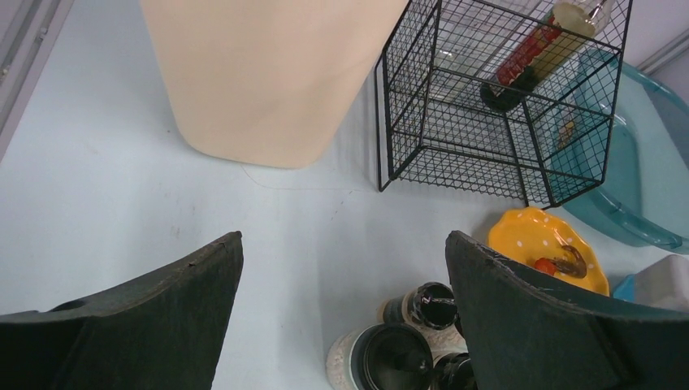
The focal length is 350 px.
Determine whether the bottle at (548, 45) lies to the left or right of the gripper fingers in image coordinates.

right

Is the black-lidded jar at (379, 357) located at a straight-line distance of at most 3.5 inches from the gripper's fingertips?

nope

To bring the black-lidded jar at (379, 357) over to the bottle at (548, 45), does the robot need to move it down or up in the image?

up

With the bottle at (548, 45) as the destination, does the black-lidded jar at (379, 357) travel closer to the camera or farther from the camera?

farther

